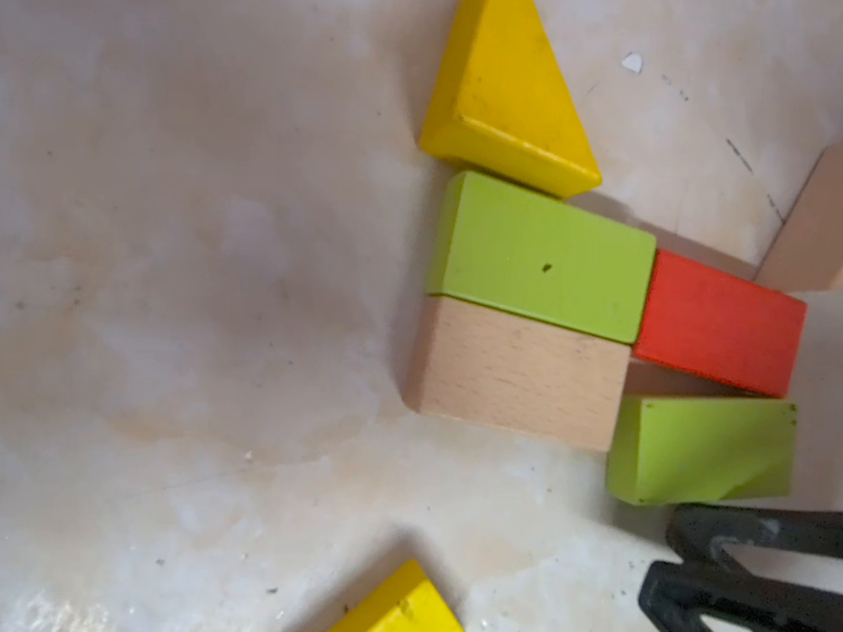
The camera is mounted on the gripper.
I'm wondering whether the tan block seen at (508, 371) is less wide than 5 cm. Yes
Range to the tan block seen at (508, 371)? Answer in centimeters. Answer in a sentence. The camera sees the tan block seen at (508, 371) at a depth of 15.0 cm.
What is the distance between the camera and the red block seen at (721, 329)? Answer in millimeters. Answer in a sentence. From the viewpoint of this photo, the red block seen at (721, 329) is 169 mm away.
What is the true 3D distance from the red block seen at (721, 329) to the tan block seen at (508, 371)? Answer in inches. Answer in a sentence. The actual distance between the red block seen at (721, 329) and the tan block seen at (508, 371) is close to 2.8 in.
